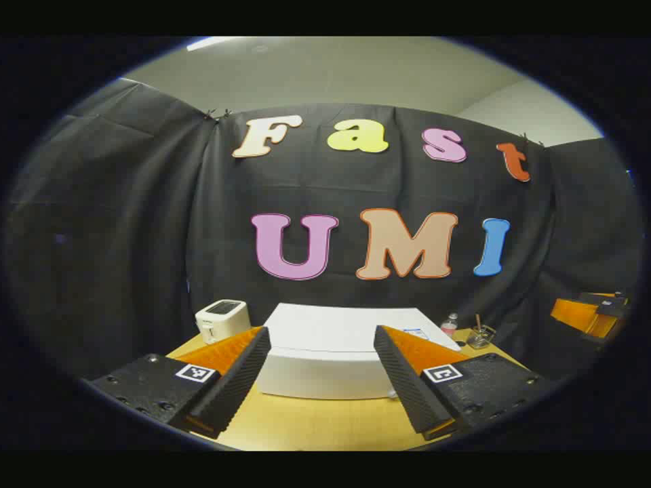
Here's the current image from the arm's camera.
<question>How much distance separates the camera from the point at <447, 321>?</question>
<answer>That's 0.677 m.</answer>
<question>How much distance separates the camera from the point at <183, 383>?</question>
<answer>That's 0.051 m.</answer>
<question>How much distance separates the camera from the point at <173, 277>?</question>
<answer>That's 0.703 m.</answer>
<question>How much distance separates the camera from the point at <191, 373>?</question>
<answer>That's 0.060 m.</answer>
